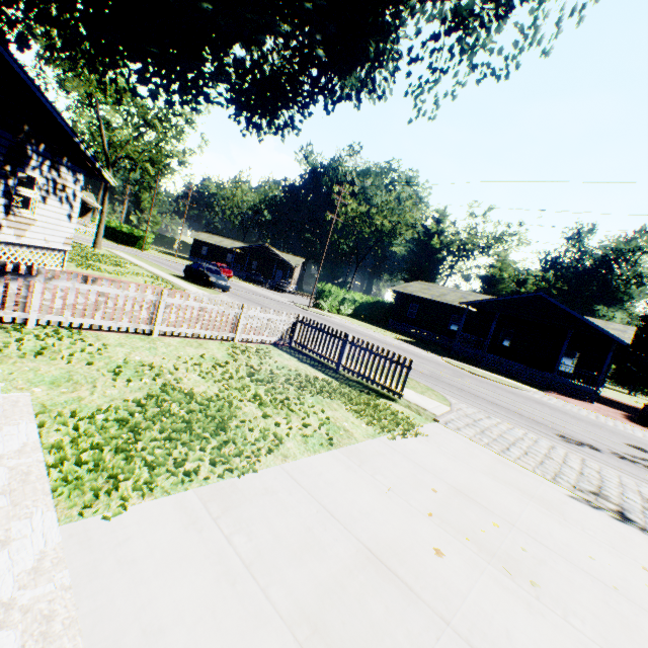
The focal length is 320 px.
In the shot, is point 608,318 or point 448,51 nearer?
point 448,51

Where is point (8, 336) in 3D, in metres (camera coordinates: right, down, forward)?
(-5.96, 0.24, 6.12)

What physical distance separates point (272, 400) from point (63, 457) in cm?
359

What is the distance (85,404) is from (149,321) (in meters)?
4.30

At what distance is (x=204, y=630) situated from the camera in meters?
2.30

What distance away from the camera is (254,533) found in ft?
10.7

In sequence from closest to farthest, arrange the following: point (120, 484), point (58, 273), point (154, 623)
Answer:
point (154, 623) → point (120, 484) → point (58, 273)

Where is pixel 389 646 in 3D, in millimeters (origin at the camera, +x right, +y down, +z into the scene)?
(515, 2541, 2553)

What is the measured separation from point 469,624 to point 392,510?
1.40m

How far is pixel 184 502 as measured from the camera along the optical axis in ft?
11.1

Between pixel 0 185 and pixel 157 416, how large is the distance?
11877 mm

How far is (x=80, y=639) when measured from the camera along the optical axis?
191 centimetres

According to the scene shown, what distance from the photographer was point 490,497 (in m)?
5.36

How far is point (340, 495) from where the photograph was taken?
4262 mm

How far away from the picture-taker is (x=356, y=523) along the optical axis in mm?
3820

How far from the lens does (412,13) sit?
28.1 feet

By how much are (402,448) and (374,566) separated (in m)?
3.16

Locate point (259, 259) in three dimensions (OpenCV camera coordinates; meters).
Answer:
(-12.17, -12.17, 61.34)

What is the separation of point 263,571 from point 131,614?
3.38ft

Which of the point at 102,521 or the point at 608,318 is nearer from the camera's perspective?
the point at 102,521

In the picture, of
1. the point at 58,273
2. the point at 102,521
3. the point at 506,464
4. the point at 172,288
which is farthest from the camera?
the point at 172,288

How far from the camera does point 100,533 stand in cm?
279

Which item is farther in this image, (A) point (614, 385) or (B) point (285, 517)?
(A) point (614, 385)
